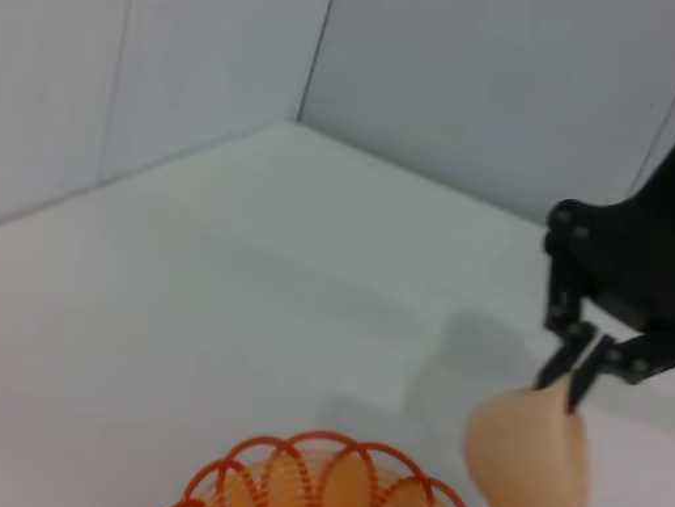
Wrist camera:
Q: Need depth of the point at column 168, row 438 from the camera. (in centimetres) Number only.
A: 42.2
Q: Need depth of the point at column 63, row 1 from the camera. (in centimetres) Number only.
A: 52.0
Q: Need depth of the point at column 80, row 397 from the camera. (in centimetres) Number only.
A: 42.9
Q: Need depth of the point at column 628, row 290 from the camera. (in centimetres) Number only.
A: 35.8
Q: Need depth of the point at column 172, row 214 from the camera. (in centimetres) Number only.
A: 65.4
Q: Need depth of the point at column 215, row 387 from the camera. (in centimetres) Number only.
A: 47.3
